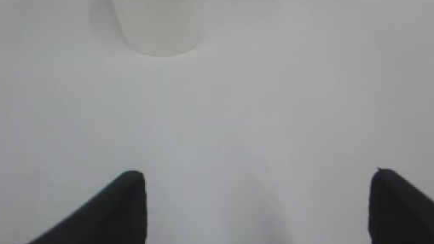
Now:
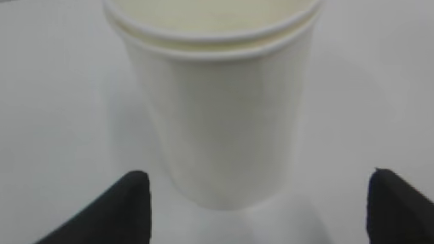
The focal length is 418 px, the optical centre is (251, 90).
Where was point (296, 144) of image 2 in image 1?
[209, 28]
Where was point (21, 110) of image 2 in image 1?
out of view
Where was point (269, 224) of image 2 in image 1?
[178, 65]
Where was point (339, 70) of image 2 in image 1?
out of view
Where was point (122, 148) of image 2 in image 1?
[97, 17]
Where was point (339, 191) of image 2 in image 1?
[227, 54]
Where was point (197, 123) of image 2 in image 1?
out of view
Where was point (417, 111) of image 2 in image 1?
[297, 19]
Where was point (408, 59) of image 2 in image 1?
out of view
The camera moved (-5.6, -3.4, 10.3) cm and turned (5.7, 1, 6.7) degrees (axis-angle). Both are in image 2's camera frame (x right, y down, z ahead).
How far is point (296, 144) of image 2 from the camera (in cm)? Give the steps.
Same point in image 1: (209, 28)
Lens distortion: small
With the camera's turn undone = (209, 28) rotated by (-5.7, -1, -6.7) degrees = (198, 76)
Disparity in x = 198 - 296 = -98 px
Pixels from centre = 198 - 251 = -53 px
Depth = (focal length * move right - pixels from centre * move ahead) / disparity = (418 * (-5.6) - (-53) * 10.3) / (-98) = (-2340.8 - (-545.9)) / (-98) = -1794.9 / (-98) = 18.3 cm
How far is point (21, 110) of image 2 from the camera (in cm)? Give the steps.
Same point in image 1: out of view, so can't triangulate
Depth by eye ~ 20.8 cm
